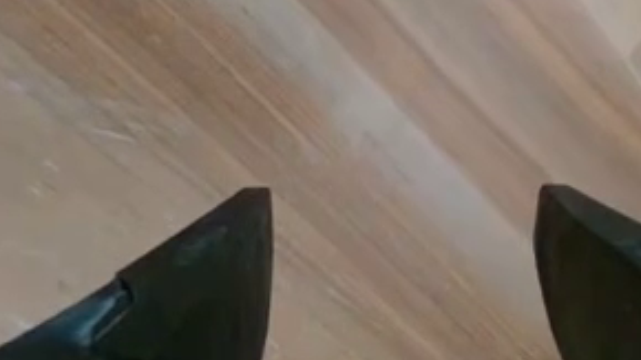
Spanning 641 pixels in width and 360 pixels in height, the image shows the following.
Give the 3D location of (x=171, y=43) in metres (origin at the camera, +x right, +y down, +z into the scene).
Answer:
(-0.028, -0.026, 0.135)

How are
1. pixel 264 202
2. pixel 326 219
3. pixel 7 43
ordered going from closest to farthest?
pixel 264 202 < pixel 7 43 < pixel 326 219

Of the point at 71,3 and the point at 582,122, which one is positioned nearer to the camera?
the point at 71,3

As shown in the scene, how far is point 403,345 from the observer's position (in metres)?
0.177

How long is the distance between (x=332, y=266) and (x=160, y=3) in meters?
0.069

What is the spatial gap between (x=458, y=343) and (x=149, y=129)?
0.094 meters

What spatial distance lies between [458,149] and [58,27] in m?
0.089

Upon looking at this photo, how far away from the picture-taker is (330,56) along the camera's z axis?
0.481 feet

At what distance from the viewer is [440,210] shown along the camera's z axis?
168mm

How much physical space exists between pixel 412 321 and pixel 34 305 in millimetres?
84

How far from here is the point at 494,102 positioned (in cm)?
16.3

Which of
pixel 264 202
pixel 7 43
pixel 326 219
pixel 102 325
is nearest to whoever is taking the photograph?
pixel 102 325

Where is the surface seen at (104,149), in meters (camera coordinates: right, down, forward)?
(-0.042, -0.006, 0.140)

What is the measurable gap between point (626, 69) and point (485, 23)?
4.2cm

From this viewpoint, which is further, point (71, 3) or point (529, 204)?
point (529, 204)

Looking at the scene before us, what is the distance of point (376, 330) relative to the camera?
173 millimetres

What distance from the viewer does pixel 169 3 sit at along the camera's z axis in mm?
133

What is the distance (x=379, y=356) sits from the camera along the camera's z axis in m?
0.176

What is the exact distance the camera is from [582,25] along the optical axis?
163 millimetres

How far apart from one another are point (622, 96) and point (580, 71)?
0.048 feet

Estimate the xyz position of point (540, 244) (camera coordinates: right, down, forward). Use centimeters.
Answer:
(3.3, 0.9, 10.7)

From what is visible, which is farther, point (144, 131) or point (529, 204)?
point (529, 204)

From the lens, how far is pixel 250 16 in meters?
0.139
